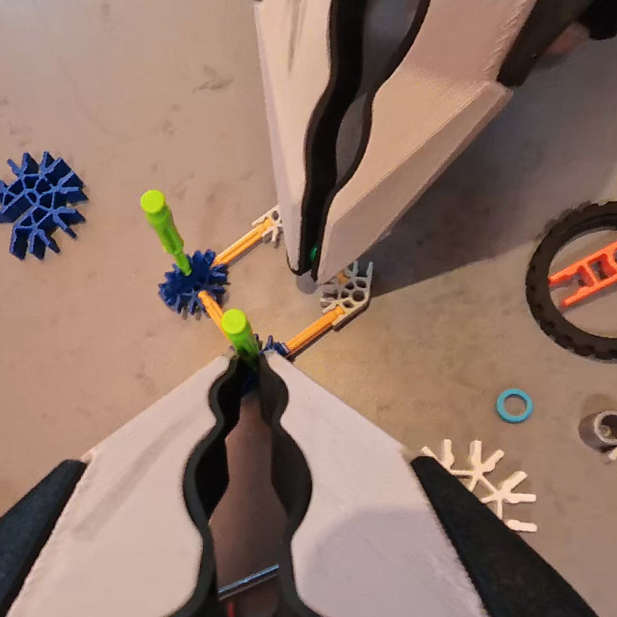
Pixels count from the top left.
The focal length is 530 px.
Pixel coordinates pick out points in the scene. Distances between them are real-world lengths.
| pixel [606, 351] ↔ pixel [406, 353] distance | 0.052 m |
| pixel [606, 351] range from camera | 0.153 m |
| estimated depth of pixel [110, 202] | 0.191 m |
| farther from viewpoint pixel [150, 420] vs pixel [572, 373] | pixel [572, 373] |
| pixel [4, 12] observed depth | 0.225 m |
| pixel [406, 353] depth | 0.164 m |
